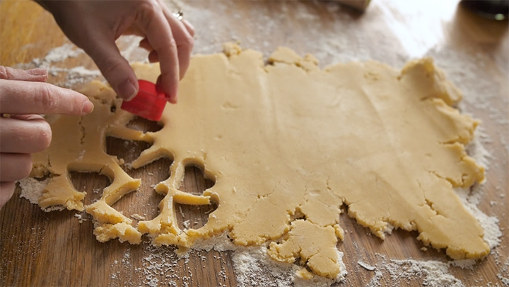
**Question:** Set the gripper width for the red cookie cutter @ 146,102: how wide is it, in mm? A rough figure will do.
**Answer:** 37

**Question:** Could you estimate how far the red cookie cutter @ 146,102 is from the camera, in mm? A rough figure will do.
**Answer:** 536

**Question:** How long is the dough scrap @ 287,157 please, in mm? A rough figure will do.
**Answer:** 360

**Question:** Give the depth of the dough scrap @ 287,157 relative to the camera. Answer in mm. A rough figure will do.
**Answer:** 541

